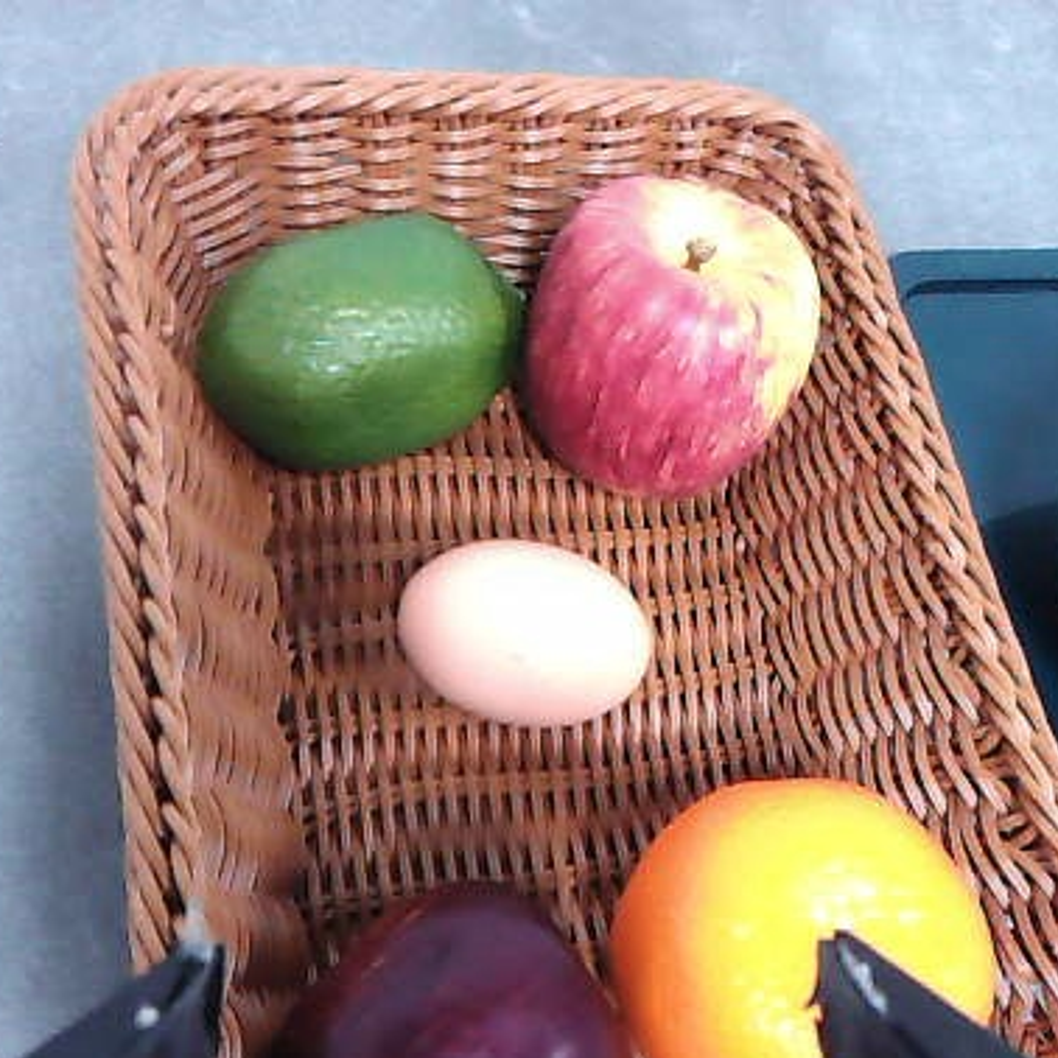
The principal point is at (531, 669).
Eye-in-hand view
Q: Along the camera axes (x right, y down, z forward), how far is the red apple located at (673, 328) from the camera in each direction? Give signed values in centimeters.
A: (3.2, -7.8, 28.9)
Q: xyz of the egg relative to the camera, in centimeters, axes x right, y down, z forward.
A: (-0.2, -0.9, 28.6)
